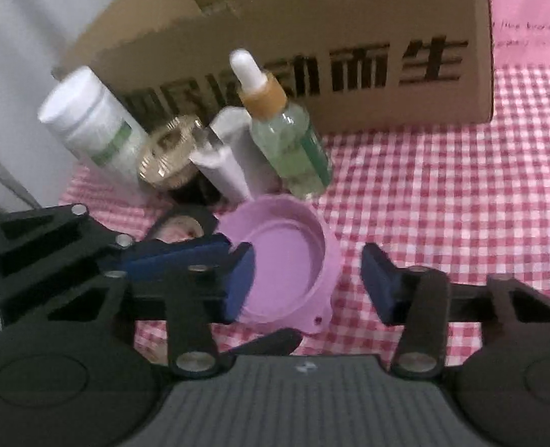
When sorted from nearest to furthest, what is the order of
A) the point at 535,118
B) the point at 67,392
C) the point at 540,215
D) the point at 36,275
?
the point at 67,392
the point at 36,275
the point at 540,215
the point at 535,118

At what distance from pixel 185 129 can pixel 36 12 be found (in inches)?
47.42

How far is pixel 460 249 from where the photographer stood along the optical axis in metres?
0.181

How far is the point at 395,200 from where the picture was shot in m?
0.210

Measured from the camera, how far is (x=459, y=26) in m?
0.151

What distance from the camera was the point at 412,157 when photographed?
0.718 feet

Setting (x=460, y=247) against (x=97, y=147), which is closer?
(x=460, y=247)

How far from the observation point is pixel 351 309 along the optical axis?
0.194 m

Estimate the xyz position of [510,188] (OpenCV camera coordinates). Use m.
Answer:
(0.130, -0.016, 0.182)

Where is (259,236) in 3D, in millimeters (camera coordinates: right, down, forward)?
(-7, 6, 183)

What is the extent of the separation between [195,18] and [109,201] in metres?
0.206

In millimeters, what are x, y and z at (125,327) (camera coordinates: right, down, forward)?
(-34, 24, 78)

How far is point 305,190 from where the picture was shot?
0.232 m

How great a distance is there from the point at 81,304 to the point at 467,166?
0.672ft

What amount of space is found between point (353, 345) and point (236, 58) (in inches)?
5.98

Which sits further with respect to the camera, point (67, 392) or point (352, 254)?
point (352, 254)

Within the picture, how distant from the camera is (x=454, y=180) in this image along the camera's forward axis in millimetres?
200

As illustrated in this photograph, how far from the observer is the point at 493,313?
0.236ft

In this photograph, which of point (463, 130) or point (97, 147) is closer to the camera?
point (463, 130)

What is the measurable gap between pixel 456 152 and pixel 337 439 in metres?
0.205

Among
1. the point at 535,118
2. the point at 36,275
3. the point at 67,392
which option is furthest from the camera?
the point at 535,118

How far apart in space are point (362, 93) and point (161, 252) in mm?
145

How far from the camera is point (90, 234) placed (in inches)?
5.77
